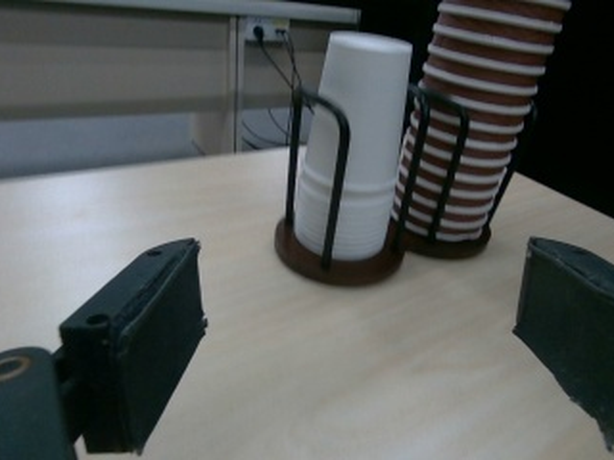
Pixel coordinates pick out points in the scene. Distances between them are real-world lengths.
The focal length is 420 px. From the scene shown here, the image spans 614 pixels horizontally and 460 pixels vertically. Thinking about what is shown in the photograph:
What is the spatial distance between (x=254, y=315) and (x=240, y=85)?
1448mm

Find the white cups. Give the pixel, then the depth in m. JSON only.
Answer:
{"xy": [357, 144], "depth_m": 0.274}

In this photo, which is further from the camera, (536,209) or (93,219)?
(536,209)

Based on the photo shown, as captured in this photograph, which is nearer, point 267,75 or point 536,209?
point 536,209

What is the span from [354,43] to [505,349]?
219 mm

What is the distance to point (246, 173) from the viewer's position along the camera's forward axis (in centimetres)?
46.2

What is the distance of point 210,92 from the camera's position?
1.534 m

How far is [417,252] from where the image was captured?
13.80 inches

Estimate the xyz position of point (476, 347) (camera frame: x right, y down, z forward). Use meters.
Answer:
(0.111, 0.077, 0.266)

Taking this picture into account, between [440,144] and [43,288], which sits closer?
[43,288]

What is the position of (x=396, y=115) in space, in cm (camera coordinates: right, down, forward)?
(6.0, -7.7, 27.7)

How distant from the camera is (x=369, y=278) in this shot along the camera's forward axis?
305mm

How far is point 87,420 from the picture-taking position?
0.068 m

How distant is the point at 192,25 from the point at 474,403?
1.470 m

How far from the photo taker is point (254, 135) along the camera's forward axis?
2054 millimetres

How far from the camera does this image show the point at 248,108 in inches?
64.52

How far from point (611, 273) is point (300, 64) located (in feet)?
5.544

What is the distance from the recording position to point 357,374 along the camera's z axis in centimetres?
24.1
